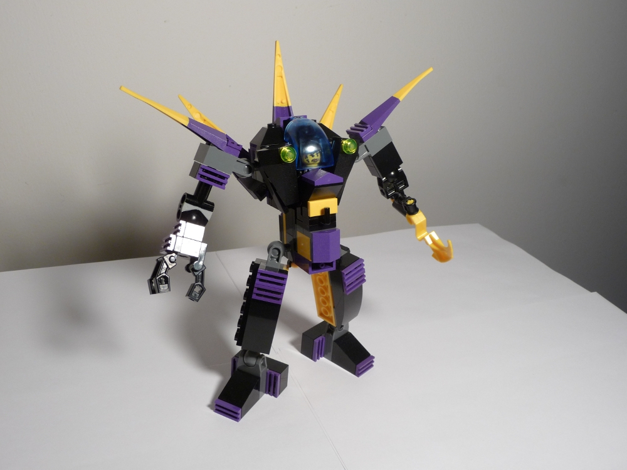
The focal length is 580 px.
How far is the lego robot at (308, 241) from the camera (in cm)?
33.6
